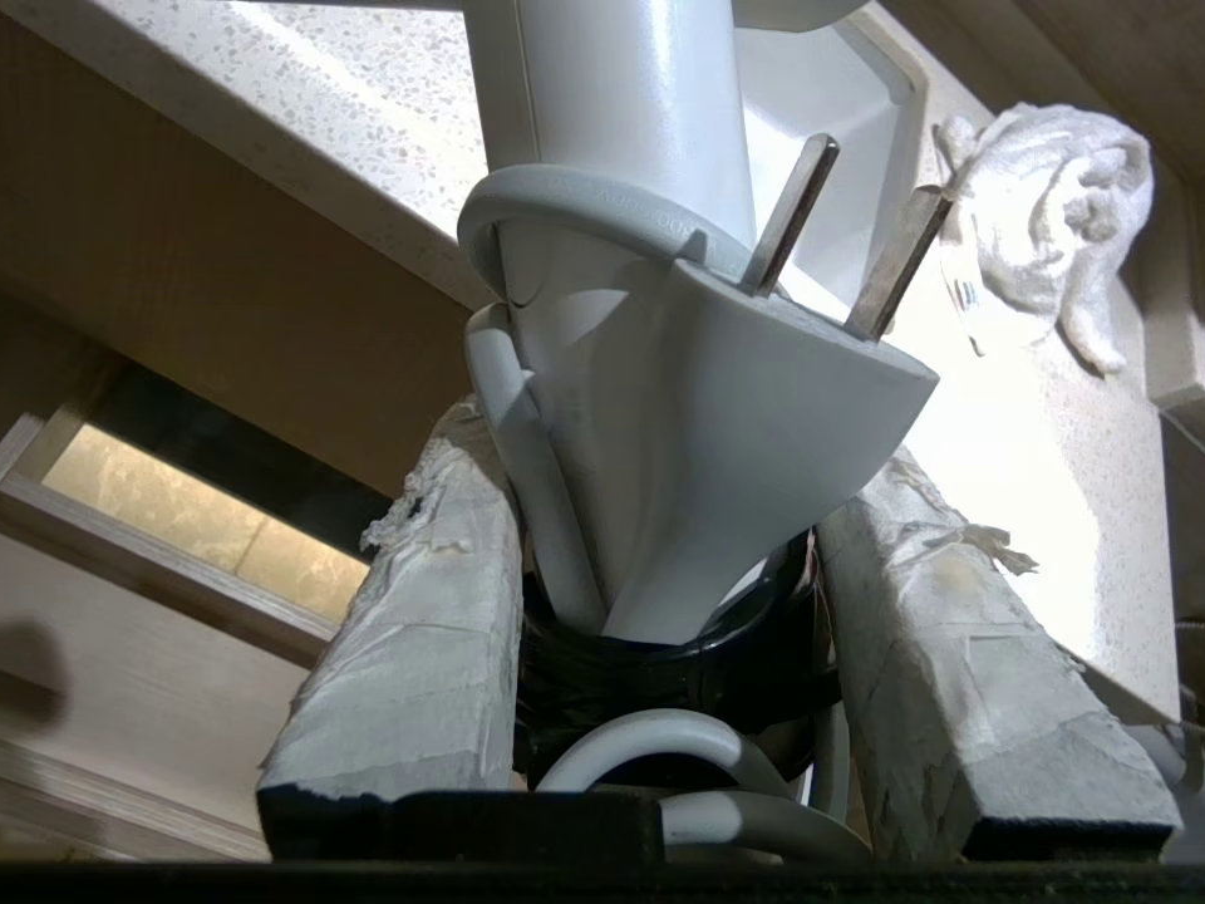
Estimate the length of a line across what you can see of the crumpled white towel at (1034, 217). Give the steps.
Real span: about 17.5 cm
Edges: (1014, 348), (1052, 106)
Span in the image = sqrt((1052 - 1014)^2 + (348 - 106)^2) = 245 px
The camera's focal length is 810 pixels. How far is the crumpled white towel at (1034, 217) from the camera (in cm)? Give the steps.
Distance from the camera = focal length * real span / span in the image = 810 * 17.5 / 245 = 57.9 cm
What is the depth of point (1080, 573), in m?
0.514
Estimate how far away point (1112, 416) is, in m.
0.602
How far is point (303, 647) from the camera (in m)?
0.757
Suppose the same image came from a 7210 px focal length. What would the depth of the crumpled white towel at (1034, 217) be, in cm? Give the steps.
Distance from the camera = focal length * real span / span in the image = 7210 * 17.5 / 245 = 515.0 cm
